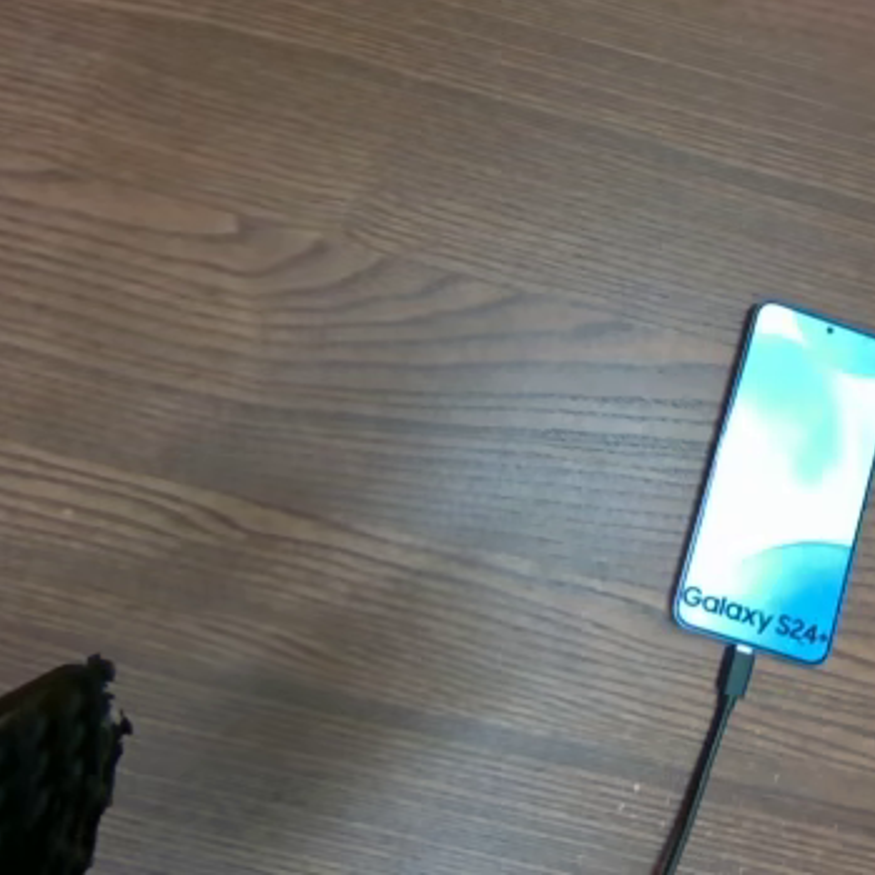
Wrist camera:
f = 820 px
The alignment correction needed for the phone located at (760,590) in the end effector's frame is 0.12 m to the right and 0.16 m down.
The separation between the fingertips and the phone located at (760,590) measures 0.30 m.
